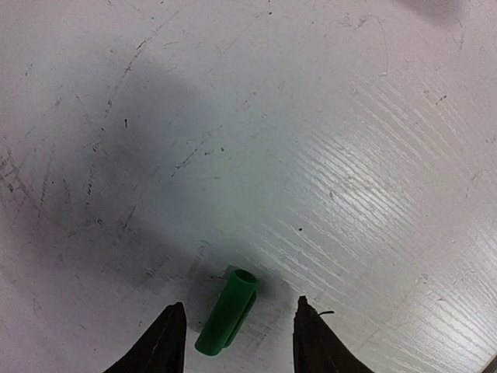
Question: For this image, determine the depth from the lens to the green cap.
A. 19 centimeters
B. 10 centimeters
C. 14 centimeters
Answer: B

